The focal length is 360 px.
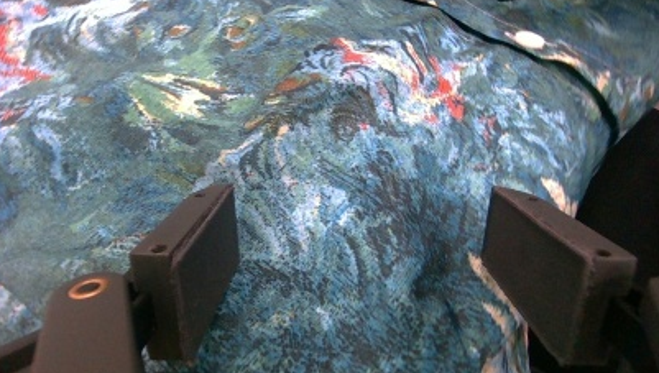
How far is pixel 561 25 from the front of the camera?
166 millimetres

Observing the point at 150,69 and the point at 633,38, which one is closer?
the point at 150,69

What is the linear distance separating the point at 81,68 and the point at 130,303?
112 mm

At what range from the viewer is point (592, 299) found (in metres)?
0.062

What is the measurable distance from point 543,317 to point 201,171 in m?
0.096

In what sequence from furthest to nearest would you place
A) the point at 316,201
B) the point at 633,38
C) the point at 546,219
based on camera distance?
the point at 633,38, the point at 316,201, the point at 546,219

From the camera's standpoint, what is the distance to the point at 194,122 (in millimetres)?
118

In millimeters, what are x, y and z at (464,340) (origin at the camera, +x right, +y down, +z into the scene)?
(34, 39, 91)

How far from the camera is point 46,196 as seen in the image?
103 mm

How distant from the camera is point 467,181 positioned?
11.7 centimetres

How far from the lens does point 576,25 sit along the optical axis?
167mm

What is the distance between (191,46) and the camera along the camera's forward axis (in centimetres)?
14.1

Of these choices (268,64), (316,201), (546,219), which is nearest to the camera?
(546,219)

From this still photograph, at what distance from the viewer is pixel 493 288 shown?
88 millimetres

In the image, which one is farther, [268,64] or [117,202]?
[268,64]

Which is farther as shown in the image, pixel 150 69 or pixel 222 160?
pixel 150 69

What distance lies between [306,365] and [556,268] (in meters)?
0.055

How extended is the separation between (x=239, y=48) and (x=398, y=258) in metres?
0.100

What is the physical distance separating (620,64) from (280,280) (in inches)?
6.94

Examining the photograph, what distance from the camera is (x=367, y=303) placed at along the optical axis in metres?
0.088

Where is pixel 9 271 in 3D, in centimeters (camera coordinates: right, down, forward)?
(-8.2, 2.2, 9.0)

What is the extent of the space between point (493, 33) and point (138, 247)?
16.4 cm

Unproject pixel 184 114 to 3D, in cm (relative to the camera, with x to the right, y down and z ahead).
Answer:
(-4.9, -2.5, 12.0)
